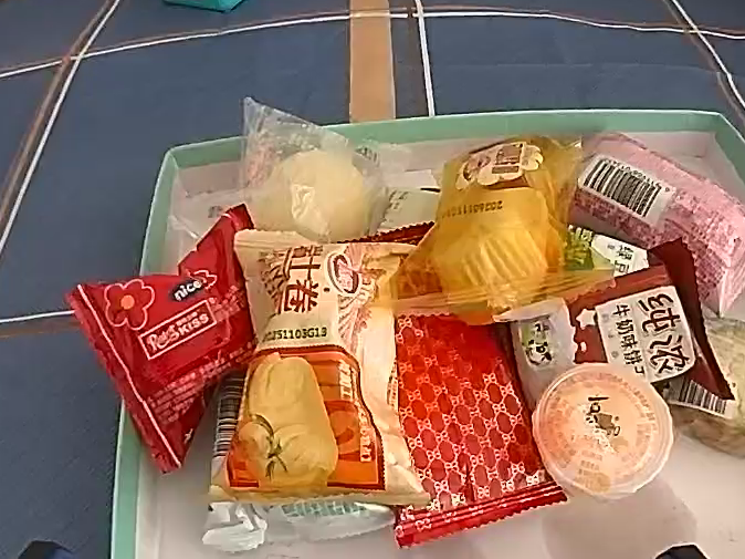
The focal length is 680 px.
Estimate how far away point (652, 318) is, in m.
0.22
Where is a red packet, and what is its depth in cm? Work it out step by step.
Position in the image: (464, 414)
Opposite edges: (420, 316), (482, 524)
Apparent span = sqrt((482 - 420)**2 + (524 - 316)**2) = 217 px
Real span ~ 7.4 cm
Distance = focal length * real span / apparent span = 680 * 7.4 / 217 = 23.2 cm
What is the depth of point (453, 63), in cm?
38.7
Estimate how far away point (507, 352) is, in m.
0.25
